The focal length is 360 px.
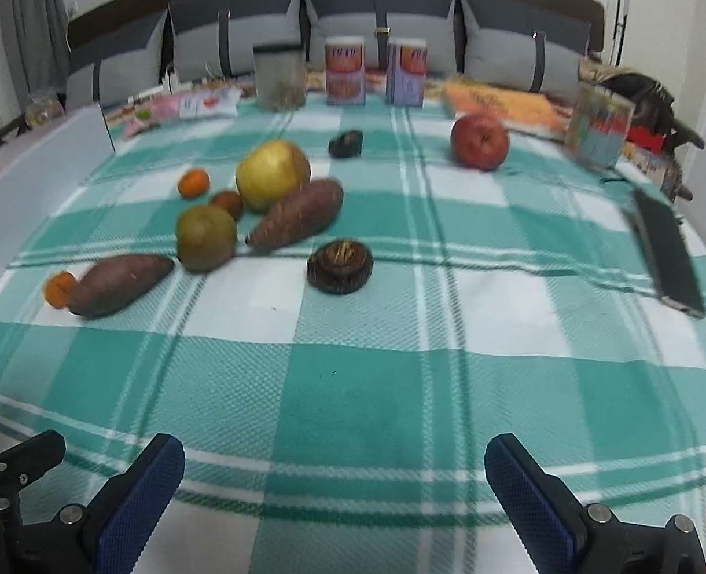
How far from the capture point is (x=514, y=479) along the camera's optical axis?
8.2cm

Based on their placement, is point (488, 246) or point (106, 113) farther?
point (106, 113)

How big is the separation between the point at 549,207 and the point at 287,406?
0.32 metres

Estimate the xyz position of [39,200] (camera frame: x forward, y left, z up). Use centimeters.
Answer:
(31.5, 39.4, 13.0)

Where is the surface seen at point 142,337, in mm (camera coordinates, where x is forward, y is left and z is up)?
(203, 138, -30)

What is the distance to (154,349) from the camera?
0.646 feet

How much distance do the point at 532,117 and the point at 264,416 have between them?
593 millimetres

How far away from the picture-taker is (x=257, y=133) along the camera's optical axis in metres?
0.45

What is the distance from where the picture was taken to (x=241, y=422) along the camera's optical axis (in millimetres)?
166

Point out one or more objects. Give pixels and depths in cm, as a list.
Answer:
- red apple [479, 141]: 34.5 cm

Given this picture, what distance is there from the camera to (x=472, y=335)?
208 mm

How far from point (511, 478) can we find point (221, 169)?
1.284ft

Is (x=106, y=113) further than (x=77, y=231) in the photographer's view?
Yes

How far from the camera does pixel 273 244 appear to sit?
25.4 centimetres

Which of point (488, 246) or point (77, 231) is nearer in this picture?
point (488, 246)

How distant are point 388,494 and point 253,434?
0.239 ft

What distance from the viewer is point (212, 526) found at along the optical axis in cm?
12.6

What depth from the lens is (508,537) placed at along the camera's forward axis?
0.405 feet
